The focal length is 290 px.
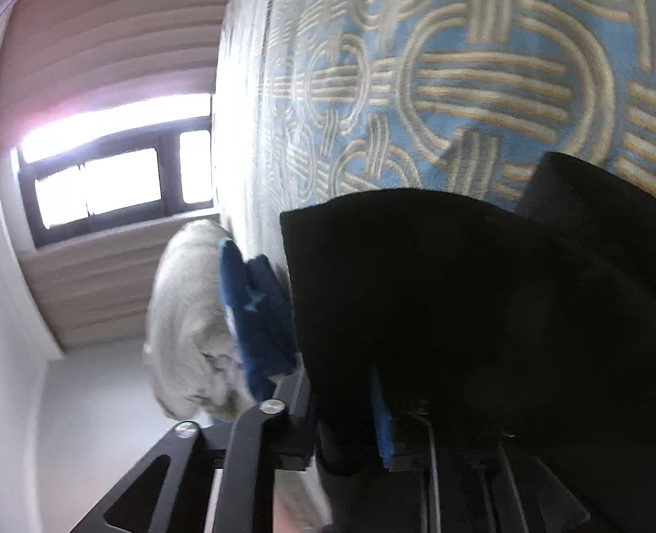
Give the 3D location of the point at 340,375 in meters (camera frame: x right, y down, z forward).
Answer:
(0.004, 0.036, 0.091)

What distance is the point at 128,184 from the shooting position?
172.5 centimetres

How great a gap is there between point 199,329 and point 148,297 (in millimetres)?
1768

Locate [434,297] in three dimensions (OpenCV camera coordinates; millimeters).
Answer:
(31, 9, 79)

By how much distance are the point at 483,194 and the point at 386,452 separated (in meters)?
0.081

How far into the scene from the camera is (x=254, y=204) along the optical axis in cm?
42.4

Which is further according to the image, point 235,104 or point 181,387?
point 181,387

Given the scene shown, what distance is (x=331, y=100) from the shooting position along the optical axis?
15.4cm

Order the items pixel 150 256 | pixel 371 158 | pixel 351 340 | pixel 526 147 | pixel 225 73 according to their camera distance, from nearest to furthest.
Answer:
pixel 526 147, pixel 351 340, pixel 371 158, pixel 225 73, pixel 150 256

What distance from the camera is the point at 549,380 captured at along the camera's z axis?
6.0 centimetres

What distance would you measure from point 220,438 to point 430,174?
4.46 inches

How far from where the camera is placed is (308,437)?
70 millimetres

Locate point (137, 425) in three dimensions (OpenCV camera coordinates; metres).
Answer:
(-1.275, 1.016, 1.365)

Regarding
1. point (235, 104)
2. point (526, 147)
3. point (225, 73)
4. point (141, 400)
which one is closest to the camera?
point (526, 147)

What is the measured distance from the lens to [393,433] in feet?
0.215

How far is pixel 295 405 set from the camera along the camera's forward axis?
82mm

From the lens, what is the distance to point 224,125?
2.261 feet

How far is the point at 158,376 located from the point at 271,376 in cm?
73.5

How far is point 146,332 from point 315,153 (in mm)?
2544

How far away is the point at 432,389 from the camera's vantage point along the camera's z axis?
0.080 metres

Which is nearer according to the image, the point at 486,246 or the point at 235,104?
the point at 486,246

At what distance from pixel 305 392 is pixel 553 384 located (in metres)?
0.079

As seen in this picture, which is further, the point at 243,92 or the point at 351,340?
the point at 243,92
